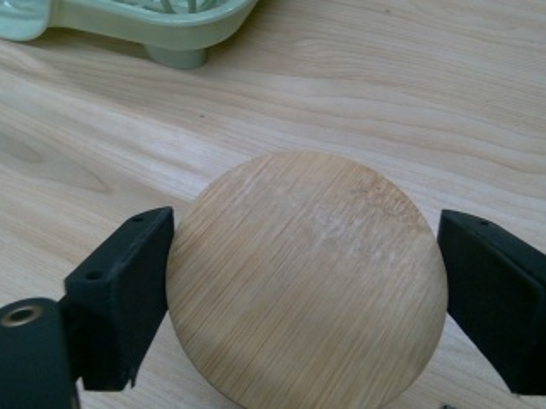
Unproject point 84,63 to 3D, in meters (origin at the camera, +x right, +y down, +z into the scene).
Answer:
(-0.128, -0.096, 0.250)

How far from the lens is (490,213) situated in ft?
0.638

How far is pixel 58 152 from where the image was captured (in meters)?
0.216

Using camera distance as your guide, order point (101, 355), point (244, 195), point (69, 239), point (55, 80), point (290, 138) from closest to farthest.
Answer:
point (101, 355)
point (244, 195)
point (69, 239)
point (290, 138)
point (55, 80)

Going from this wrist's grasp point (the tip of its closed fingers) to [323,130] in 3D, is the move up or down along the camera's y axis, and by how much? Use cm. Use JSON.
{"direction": "up", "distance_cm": 5.1}

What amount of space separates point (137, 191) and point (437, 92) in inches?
7.61

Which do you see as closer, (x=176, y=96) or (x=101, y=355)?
(x=101, y=355)

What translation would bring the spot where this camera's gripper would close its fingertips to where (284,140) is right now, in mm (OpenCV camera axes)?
(-2, -44, 106)

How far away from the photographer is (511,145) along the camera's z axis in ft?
0.707

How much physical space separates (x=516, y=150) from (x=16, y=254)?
0.278 metres

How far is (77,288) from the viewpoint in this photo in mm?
63

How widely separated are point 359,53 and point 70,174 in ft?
0.651

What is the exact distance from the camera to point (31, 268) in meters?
0.183

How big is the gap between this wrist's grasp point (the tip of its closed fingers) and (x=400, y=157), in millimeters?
123

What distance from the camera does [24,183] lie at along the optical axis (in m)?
0.206

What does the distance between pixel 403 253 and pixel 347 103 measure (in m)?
0.165

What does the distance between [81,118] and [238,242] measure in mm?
190

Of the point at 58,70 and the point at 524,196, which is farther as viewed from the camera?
the point at 58,70

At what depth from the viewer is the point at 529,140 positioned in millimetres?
217

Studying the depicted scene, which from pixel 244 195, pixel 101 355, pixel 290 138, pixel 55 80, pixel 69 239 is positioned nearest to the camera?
pixel 101 355

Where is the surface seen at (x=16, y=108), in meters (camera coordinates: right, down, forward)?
(-0.162, -0.061, 0.232)

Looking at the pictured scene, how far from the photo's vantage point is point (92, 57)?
0.254m

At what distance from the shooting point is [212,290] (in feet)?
0.269

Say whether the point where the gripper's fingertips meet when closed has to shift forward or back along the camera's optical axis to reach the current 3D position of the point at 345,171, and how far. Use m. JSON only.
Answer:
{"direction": "back", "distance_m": 0.020}

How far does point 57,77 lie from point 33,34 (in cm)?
3.4

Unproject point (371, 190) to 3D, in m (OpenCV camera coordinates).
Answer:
(0.024, -0.004, 0.091)

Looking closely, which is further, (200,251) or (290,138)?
(290,138)
